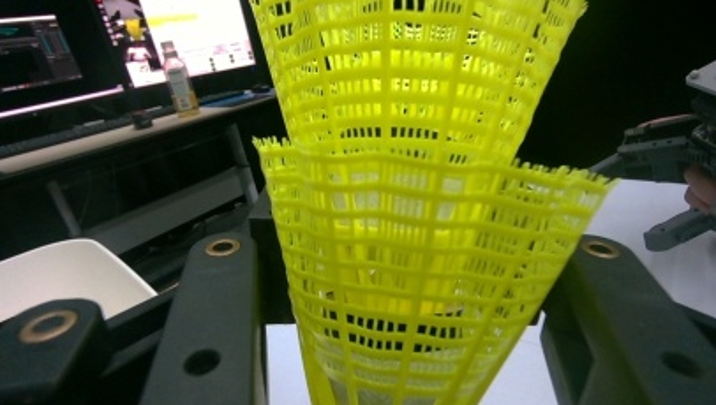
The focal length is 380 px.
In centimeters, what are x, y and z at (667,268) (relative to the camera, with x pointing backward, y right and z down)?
(-35.3, 29.0, 6.2)

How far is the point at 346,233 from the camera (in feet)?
0.20

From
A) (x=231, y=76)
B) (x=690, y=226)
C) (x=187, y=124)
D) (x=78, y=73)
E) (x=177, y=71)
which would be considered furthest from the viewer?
(x=231, y=76)

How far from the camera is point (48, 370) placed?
0.05 metres

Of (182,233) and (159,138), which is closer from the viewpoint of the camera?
(159,138)

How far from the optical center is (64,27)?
1.34m

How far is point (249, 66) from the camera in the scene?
1.87m

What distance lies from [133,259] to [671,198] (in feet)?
6.86

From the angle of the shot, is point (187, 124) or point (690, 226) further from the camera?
point (187, 124)

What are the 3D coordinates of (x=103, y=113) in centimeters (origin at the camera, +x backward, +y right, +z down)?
(-145.6, -97.1, -33.9)

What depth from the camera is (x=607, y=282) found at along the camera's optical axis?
0.07 m

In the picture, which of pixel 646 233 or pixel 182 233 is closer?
pixel 646 233

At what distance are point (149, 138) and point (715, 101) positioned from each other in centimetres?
116.9

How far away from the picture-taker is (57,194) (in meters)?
1.34

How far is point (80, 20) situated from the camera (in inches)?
53.98

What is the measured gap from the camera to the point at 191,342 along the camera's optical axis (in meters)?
0.06

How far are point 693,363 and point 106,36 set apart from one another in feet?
5.97

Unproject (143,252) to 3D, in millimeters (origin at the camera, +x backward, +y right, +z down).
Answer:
(-1973, -1104, 259)

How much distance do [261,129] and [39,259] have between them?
1800 mm

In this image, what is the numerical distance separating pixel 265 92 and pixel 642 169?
4.786 feet

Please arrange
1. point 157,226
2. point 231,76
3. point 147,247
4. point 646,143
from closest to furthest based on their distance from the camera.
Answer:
point 646,143 → point 157,226 → point 231,76 → point 147,247

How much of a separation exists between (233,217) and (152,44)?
1.01 m

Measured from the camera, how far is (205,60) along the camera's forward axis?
170.0cm
